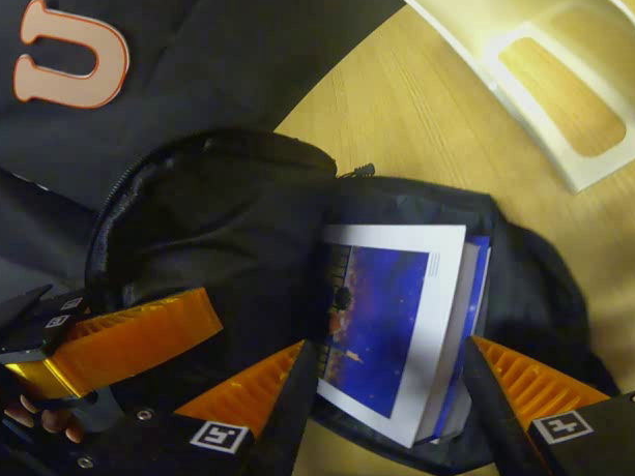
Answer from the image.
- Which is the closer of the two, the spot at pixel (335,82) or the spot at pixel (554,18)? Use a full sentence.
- Between the spot at pixel (335,82) and the spot at pixel (554,18), the one that comes first in depth is the spot at pixel (554,18).
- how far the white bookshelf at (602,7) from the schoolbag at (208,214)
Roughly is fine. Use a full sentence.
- Measured point to point, the white bookshelf at (602,7) and the schoolbag at (208,214) are 40 cm apart.
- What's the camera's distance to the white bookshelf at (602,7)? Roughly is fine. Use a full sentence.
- The white bookshelf at (602,7) appears at a camera distance of 15 cm.
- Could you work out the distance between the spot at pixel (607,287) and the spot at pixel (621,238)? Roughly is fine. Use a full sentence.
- Measured point to point, the spot at pixel (607,287) and the spot at pixel (621,238) are 4 cm apart.
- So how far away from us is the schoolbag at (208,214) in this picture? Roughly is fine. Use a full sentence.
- From where the picture was taken, the schoolbag at (208,214) is about 17 cm away.
